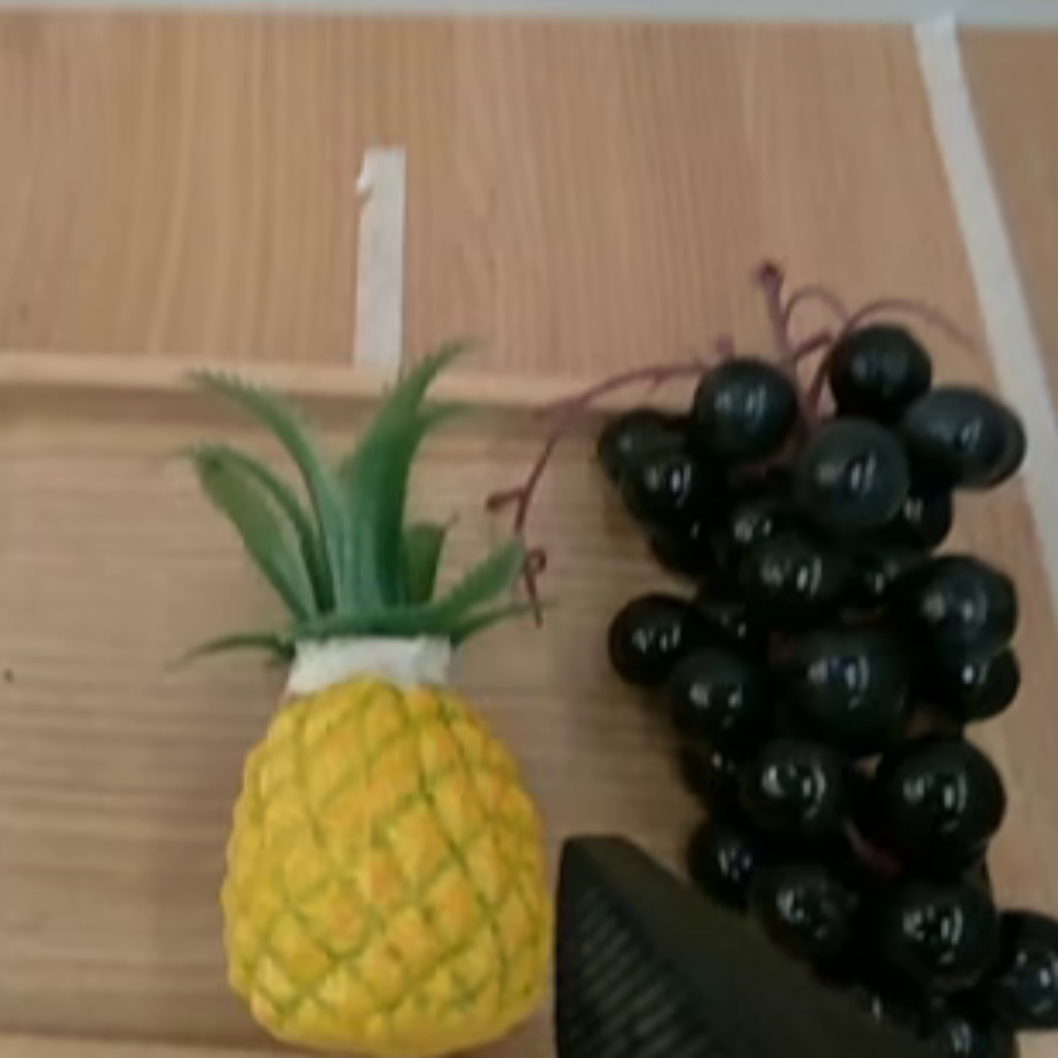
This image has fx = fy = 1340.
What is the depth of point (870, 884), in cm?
23.7
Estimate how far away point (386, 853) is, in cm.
21.5
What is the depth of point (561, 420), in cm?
30.8
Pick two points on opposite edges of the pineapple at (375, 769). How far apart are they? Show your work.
True size ≈ 10.7 cm
Edge pixels: (354, 447), (395, 1057)
Apparent size = √((395 − 354)² + (1057 − 447)²) = 611 px
